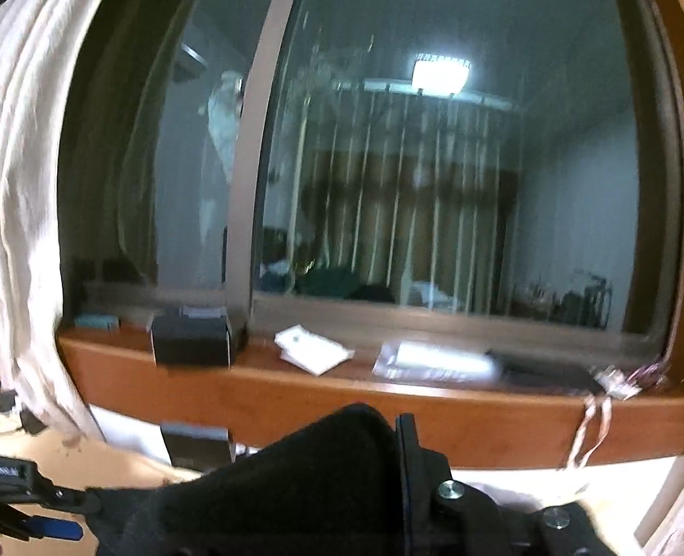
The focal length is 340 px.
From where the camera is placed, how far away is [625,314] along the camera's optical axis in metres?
0.427

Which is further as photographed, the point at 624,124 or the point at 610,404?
the point at 624,124

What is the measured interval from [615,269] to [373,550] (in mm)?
583

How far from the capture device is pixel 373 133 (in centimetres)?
46.3

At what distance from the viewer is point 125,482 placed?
0.334m

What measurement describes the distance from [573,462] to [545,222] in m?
0.358

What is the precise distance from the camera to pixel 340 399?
14.66 inches

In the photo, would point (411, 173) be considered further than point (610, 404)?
Yes

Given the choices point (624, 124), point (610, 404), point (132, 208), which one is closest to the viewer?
point (610, 404)

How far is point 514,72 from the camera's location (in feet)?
1.394

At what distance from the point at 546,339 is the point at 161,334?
0.518 metres

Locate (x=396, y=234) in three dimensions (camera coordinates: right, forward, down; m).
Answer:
(0.076, 0.476, -0.063)

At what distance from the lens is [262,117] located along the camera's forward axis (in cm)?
44.6

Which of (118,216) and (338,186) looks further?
(118,216)

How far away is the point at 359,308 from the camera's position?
473 millimetres

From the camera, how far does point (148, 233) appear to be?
0.562 meters

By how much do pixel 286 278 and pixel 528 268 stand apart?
363 mm

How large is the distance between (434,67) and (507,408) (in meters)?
0.497

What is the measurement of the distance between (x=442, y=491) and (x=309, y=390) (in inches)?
12.83

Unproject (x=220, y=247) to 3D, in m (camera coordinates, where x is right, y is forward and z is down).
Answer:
(-0.192, 0.514, -0.053)

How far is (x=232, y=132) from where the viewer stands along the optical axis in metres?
0.486

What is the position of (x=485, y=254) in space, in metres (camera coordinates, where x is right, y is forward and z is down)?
(0.207, 0.463, -0.039)

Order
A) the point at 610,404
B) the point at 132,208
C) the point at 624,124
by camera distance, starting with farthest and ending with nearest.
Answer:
the point at 132,208, the point at 624,124, the point at 610,404
